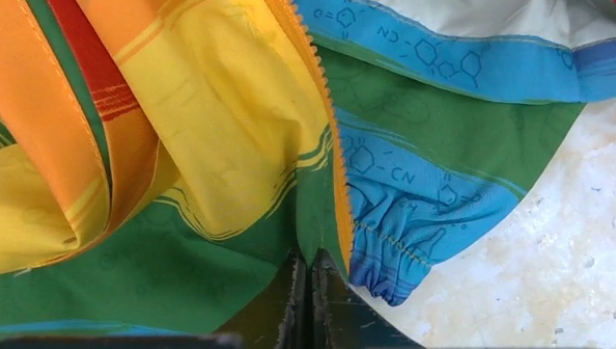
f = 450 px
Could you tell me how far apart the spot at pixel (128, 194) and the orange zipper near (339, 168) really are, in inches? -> 2.4 inches
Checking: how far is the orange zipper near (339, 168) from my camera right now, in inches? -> 5.4 inches
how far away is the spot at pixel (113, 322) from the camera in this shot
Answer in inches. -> 6.3 inches
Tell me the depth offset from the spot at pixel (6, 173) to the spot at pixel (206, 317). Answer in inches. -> 1.1 inches
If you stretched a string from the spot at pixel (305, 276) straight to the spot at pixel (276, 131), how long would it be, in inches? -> 1.6 inches
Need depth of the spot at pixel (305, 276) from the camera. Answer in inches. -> 4.6 inches
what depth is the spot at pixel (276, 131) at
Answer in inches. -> 5.0 inches
